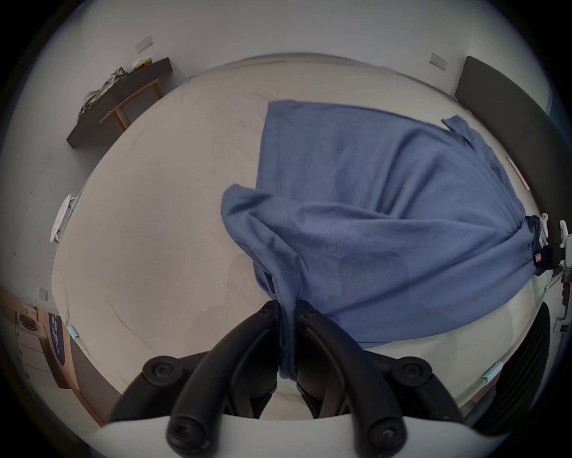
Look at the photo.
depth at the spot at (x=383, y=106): 27.1 cm
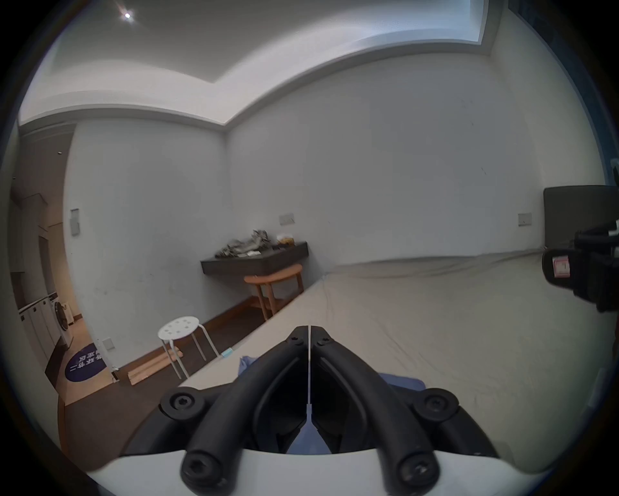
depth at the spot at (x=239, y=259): 136.8 cm
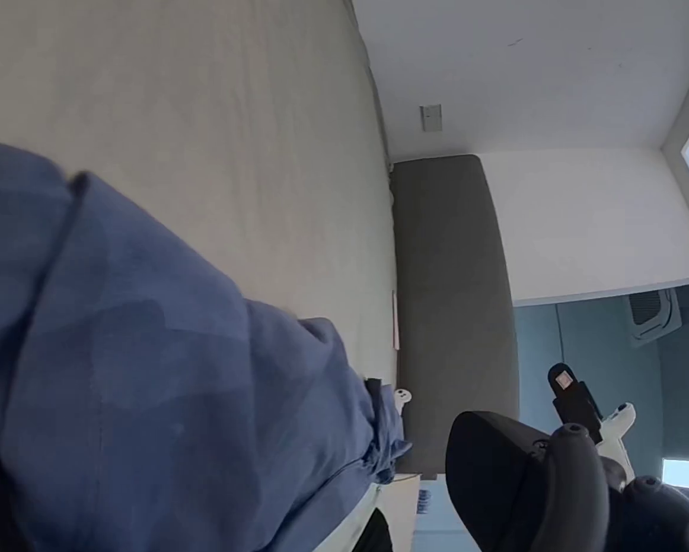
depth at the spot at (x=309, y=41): 35.8 cm
